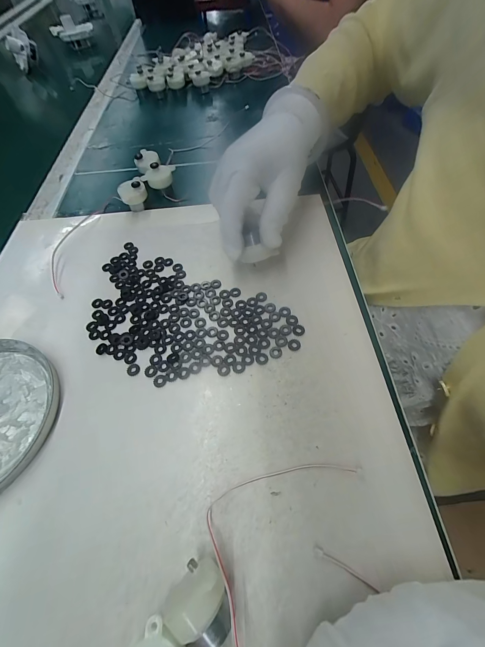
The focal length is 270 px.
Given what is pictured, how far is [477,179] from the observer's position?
0.173 metres

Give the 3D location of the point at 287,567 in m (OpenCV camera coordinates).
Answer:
(0.027, 0.145, 0.158)

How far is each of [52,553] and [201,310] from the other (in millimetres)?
197

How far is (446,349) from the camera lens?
209 millimetres

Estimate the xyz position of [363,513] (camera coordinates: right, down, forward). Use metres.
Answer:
(0.076, 0.120, 0.167)

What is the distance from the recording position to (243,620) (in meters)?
0.149

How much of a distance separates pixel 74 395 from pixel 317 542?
0.205 meters

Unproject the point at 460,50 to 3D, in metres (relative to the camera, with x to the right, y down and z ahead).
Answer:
(0.158, -0.199, 0.193)

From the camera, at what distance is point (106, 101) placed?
1.612ft

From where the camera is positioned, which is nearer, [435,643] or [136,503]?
[435,643]

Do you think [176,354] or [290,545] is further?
[176,354]

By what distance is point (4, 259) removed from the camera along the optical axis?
0.301 meters

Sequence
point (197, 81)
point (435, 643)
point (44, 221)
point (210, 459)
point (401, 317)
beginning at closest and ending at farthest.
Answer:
point (435, 643)
point (210, 459)
point (401, 317)
point (44, 221)
point (197, 81)

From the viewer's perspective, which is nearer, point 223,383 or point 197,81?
point 223,383

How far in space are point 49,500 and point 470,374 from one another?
30.8cm

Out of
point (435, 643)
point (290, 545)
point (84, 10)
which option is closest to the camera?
point (435, 643)

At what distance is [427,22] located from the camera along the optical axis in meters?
0.223

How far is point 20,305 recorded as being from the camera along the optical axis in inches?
10.52

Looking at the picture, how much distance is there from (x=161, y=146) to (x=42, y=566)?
0.495 meters

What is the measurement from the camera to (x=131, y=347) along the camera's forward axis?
23.8cm

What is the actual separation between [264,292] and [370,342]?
10.5 centimetres

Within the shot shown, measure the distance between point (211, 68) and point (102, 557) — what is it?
27.76 inches

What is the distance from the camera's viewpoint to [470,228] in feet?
0.587
